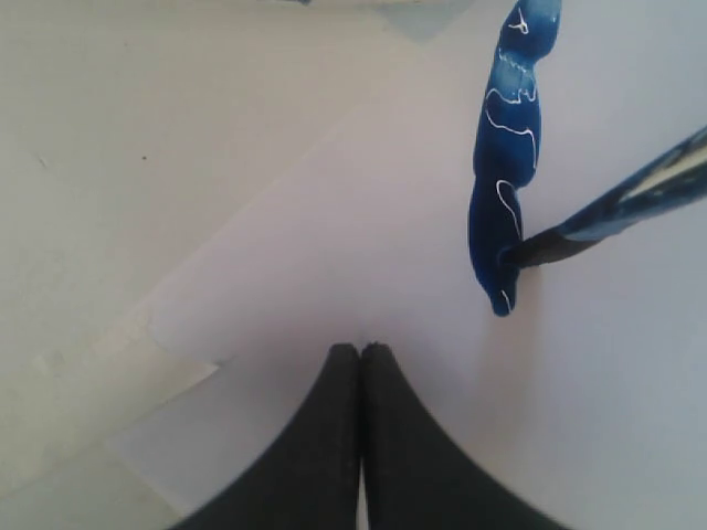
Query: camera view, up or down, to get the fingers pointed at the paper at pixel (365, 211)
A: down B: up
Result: B: up
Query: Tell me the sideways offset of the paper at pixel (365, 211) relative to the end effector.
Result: right 0.2 cm
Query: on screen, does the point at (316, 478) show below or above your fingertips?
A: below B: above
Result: A: below
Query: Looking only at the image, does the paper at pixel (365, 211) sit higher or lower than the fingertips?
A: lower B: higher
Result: B: higher
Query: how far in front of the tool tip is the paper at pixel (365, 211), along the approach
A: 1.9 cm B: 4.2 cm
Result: B: 4.2 cm
